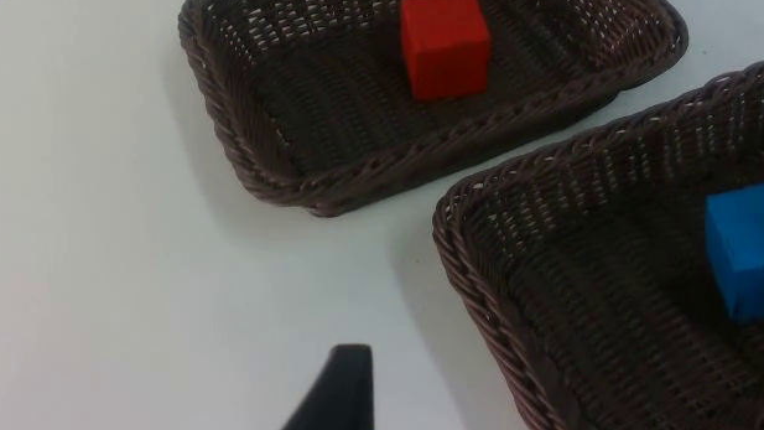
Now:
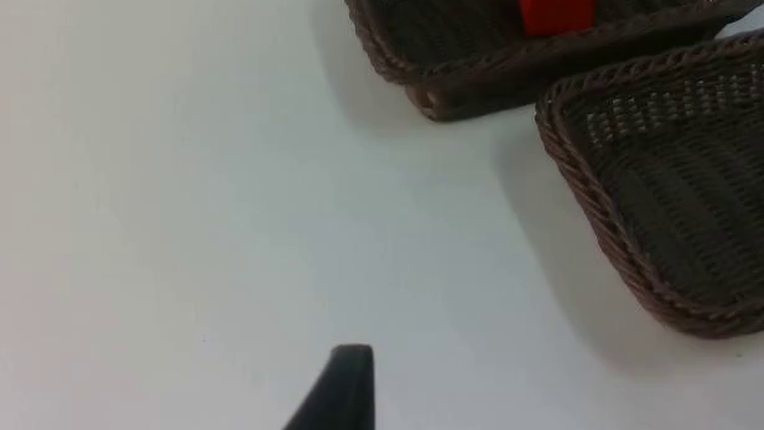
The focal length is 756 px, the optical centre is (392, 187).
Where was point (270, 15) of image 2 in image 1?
[116, 80]
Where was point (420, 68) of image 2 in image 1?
[295, 182]
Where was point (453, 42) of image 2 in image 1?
[334, 113]
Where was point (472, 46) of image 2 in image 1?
[356, 117]
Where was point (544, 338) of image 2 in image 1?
out of view
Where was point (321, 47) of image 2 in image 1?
[180, 121]
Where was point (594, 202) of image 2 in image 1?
[507, 351]
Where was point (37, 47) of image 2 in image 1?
out of view
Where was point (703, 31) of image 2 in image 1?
[609, 98]
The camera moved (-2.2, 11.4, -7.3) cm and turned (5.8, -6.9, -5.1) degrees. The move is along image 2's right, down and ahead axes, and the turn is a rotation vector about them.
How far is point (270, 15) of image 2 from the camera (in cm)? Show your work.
Same point in image 1: (116, 80)
Lens distortion: small
Corrected for the turn = (116, 80) rotated by (-5.8, 6.9, 5.1) degrees = (224, 141)
Shift in y = 141 - 15 = 126 px
Pixels from centre = 141 - 187 = -46 px
Depth = (focal length × move down - pixels from centre × move ahead) / shift = (756 × 11.4 - (-46) × (-7.3)) / 126 = (8618.4 - 335.8) / 126 = 8282.6 / 126 = 65.7 cm
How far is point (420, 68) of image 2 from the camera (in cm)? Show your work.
Same point in image 1: (295, 182)
Lens distortion: small
Corrected for the turn = (295, 182) rotated by (-5.8, 6.9, 5.1) degrees = (384, 254)
Shift in y = 254 - 68 = 186 px
Pixels from centre = 254 - 187 = 67 px
Depth = (focal length × move down - pixels from centre × move ahead) / shift = (756 × 11.4 - 67 × (-7.3)) / 186 = (8618.4 - (-489.1)) / 186 = 9107.5 / 186 = 49.0 cm
